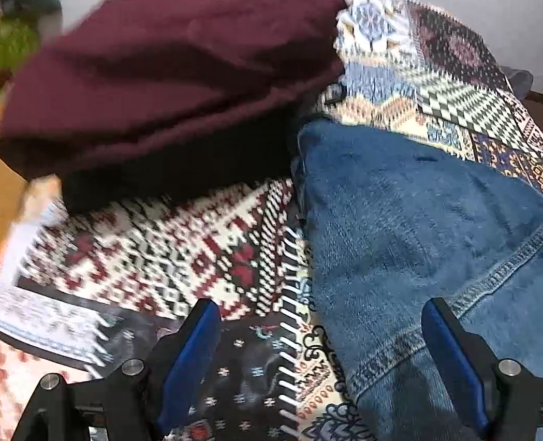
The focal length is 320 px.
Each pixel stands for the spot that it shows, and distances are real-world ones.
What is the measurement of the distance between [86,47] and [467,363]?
0.837 ft

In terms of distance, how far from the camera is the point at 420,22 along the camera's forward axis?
1.726 ft

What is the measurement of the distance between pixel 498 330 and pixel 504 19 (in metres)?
1.831

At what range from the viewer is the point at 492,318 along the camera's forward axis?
0.146 metres

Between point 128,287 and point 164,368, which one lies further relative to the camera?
point 128,287

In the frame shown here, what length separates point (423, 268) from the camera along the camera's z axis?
0.171 m

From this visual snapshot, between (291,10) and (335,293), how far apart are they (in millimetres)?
185

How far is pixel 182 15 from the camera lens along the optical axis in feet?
0.633

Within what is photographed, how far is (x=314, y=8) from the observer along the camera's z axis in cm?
17.7

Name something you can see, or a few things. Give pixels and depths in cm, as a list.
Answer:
- patchwork bedspread (196,249): 24.5 cm
- blue denim garment (444,243): 17.7 cm

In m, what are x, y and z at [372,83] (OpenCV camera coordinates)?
(0.119, -0.168, 0.349)

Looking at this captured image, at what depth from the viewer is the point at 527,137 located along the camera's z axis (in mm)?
429

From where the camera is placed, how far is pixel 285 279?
0.228m

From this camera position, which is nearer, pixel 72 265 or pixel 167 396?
pixel 167 396

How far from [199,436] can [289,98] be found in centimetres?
23.1

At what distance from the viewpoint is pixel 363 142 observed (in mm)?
192

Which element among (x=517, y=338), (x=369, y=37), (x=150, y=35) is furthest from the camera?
(x=369, y=37)

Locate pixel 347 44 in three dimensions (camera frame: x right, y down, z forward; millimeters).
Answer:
(118, -296, 466)
